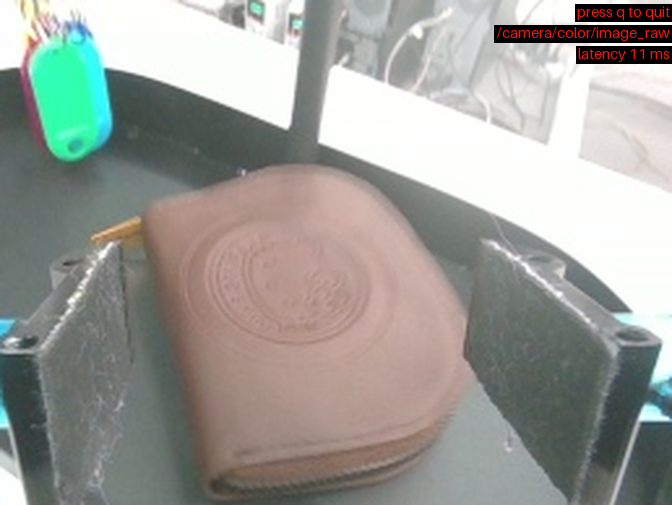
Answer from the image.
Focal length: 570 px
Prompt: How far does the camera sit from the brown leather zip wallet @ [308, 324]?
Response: 15.9 centimetres

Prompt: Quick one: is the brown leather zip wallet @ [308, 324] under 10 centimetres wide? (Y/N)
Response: Y

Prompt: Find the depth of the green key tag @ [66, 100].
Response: 21.1 centimetres

